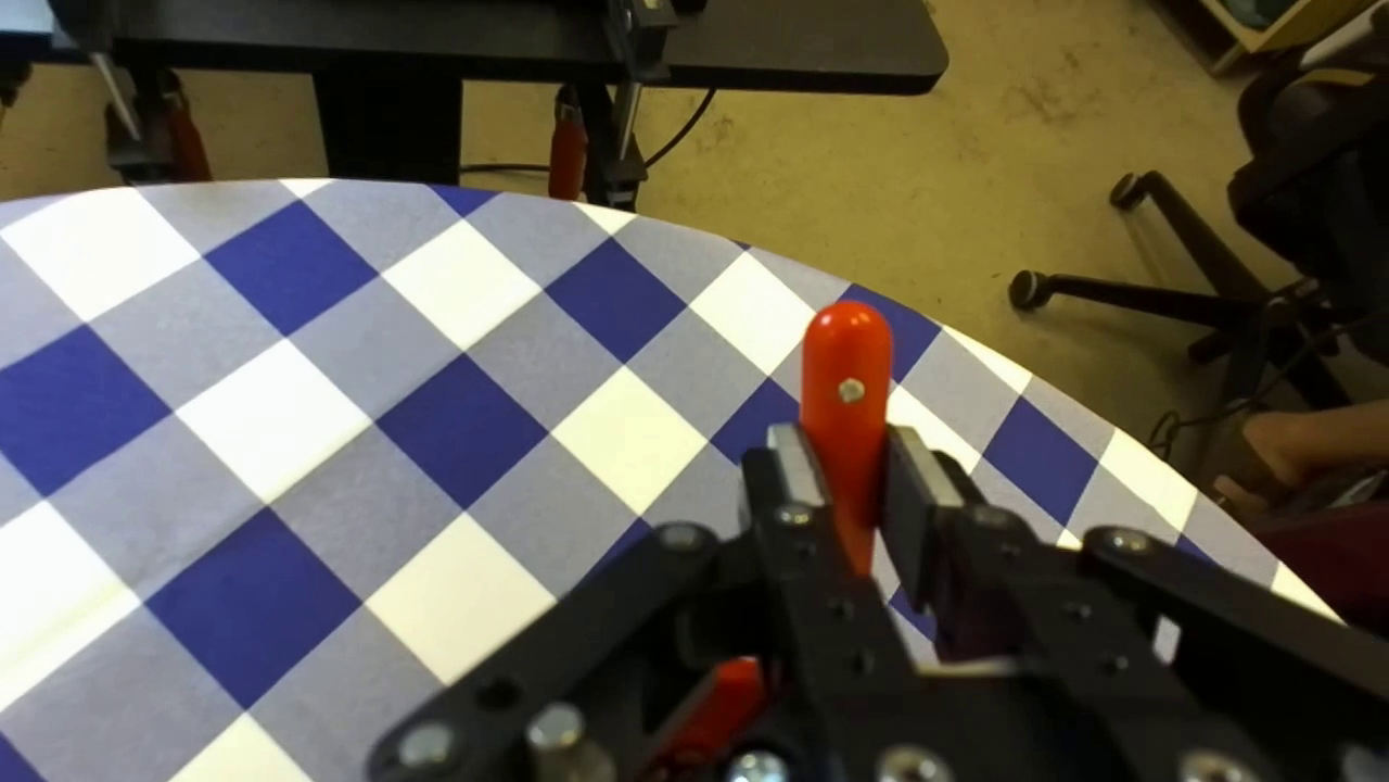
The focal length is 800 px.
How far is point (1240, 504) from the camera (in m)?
1.226
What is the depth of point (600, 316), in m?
0.313
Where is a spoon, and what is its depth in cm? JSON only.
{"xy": [846, 364], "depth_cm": 16.1}
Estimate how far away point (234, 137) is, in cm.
114.2
